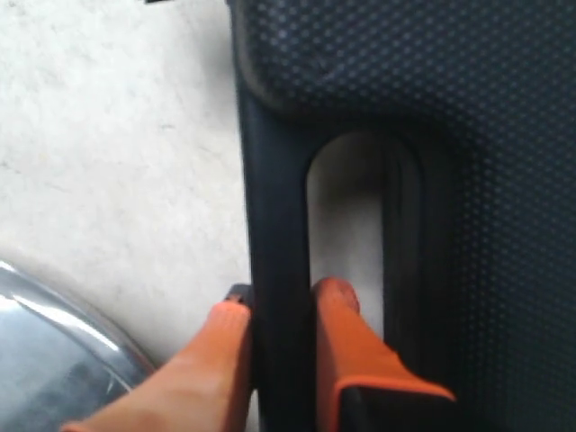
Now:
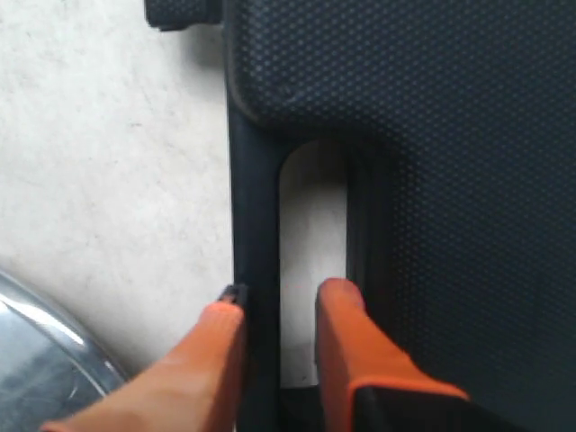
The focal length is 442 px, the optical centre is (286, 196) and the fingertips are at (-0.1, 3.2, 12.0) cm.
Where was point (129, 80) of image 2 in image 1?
[160, 78]
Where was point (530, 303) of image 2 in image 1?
out of view
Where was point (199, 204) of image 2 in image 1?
[234, 212]
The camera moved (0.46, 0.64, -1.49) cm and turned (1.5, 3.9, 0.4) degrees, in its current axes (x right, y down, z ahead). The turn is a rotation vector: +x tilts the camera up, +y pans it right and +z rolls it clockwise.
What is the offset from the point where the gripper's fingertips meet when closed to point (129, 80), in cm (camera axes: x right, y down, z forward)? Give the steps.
Match in image 1: (160, 78)
Lens distortion: small
Corrected for the turn = (160, 78) rotated by (-1.5, -3.9, -0.4) degrees = (127, 89)
Shift in y = 89 - 80 = 9 px, too small to triangulate
Depth by eye ≈ 14.8 cm
Right of the camera = (x - centre x) * depth / focal length = (129 - 286) * 14.8 / 442 = -5.3 cm
Down from the camera = (y - centre y) * depth / focal length = (80 - 196) * 14.8 / 442 = -3.9 cm
Offset = (right, down, depth) - fingertips = (-5.3, -3.9, 14.8) - (-0.1, 3.2, 12.0) = (-5.2, -7.1, 2.8) cm
Would closing now pinch that exact spot? no
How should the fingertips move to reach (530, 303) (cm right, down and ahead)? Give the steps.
Match in image 1: out of view, so can't triangulate
Depth by eye ≈ 11.0 cm
Right of the camera = (x - centre x) * depth / focal length = (530 - 286) * 11.0 / 442 = 6.1 cm
Down from the camera = (y - centre y) * depth / focal length = (303 - 196) * 11.0 / 442 = 2.7 cm
Offset = (right, down, depth) - fingertips = (6.1, 2.7, 11.0) - (-0.1, 3.2, 12.0) = (6.2, -0.5, -1.0) cm
Would closing now pinch that exact spot? no
